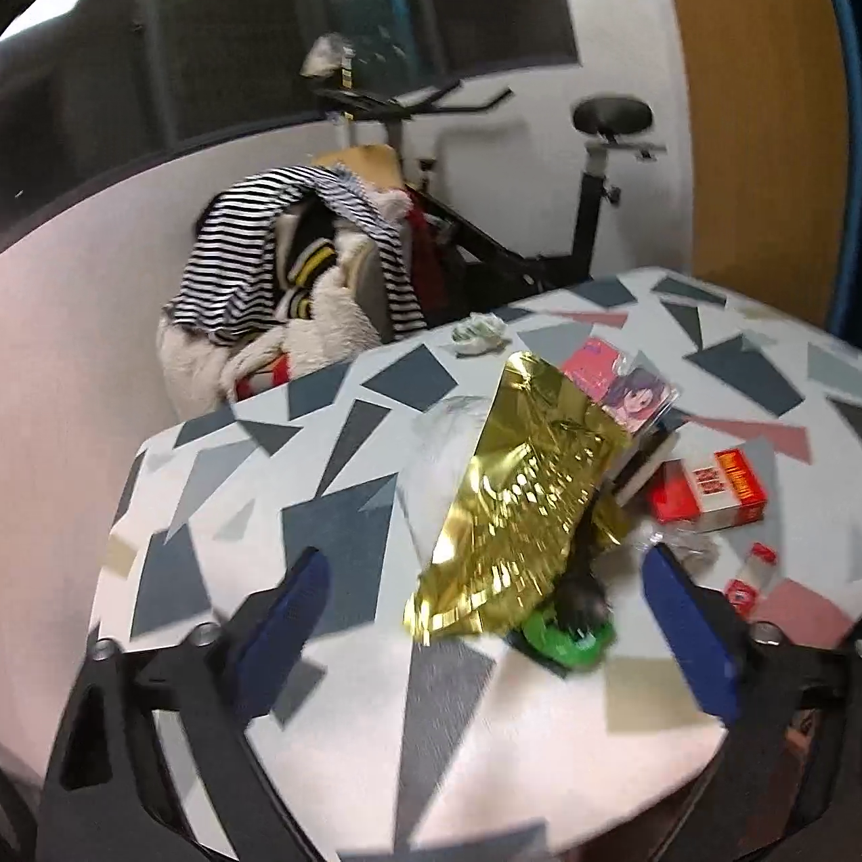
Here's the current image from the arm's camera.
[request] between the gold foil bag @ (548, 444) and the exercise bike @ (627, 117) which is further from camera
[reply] The exercise bike is more distant.
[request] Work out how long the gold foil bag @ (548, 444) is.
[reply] About 4.6 inches, I think.
